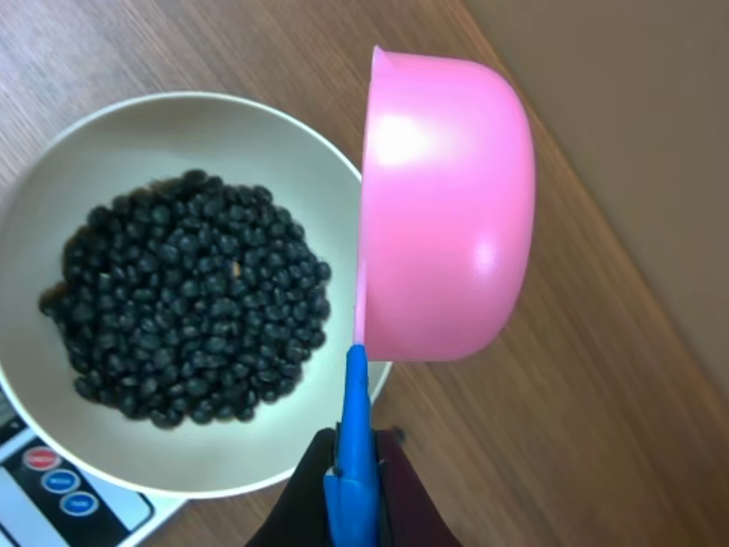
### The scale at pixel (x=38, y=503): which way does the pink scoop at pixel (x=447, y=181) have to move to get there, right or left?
Left.

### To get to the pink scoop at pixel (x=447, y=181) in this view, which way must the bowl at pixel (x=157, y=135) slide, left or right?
Right.

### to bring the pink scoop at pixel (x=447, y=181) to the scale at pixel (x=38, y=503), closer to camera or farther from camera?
Farther.

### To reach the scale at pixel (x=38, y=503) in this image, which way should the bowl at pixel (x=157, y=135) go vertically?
Down.

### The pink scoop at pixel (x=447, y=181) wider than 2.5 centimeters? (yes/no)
Yes.

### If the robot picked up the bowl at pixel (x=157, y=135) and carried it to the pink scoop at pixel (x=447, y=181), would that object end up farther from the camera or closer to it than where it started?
Closer.

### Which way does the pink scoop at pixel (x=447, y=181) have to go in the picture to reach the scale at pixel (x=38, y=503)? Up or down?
Down.

